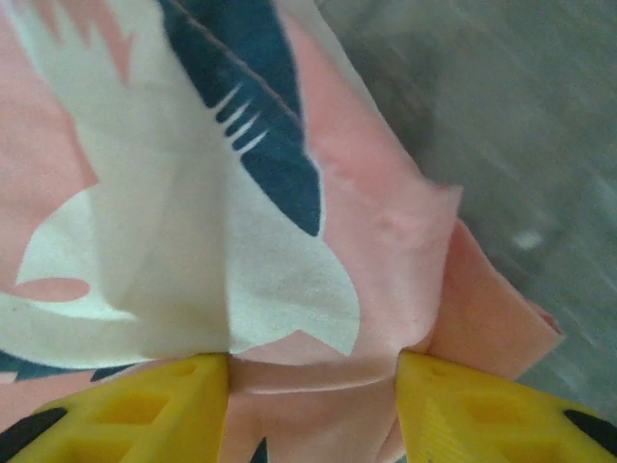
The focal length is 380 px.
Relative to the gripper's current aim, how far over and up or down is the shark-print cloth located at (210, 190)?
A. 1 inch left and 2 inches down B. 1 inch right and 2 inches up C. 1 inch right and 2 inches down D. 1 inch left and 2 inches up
D
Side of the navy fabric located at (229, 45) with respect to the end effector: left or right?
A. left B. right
A
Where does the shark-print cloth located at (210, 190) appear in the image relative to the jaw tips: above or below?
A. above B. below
A
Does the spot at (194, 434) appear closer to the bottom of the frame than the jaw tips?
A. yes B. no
A
